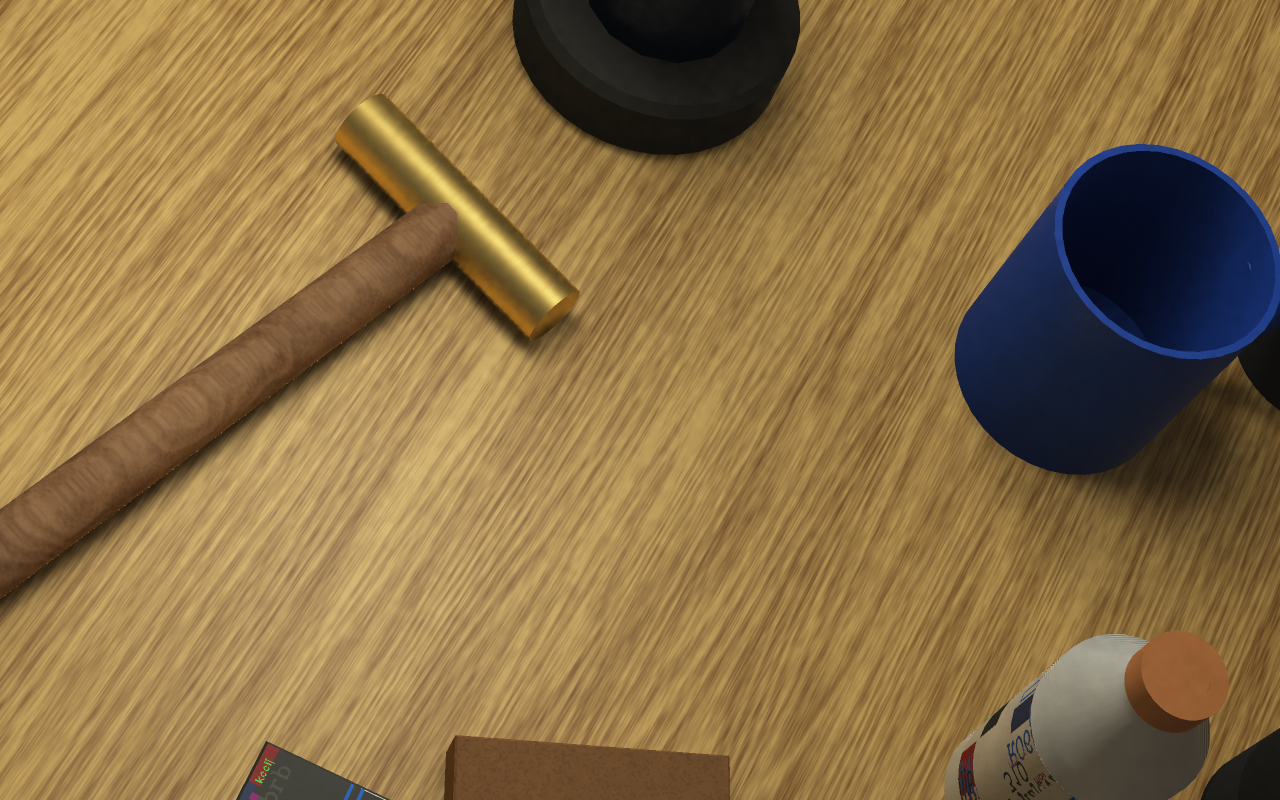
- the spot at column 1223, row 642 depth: 92 centimetres.
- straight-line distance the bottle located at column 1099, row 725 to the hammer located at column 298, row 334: 32 centimetres.
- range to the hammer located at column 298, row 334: 85 centimetres.
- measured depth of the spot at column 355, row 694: 82 centimetres.
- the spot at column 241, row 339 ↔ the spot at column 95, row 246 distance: 7 centimetres.
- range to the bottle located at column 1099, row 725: 76 centimetres.
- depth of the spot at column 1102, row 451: 91 centimetres.
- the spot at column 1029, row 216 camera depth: 98 centimetres.
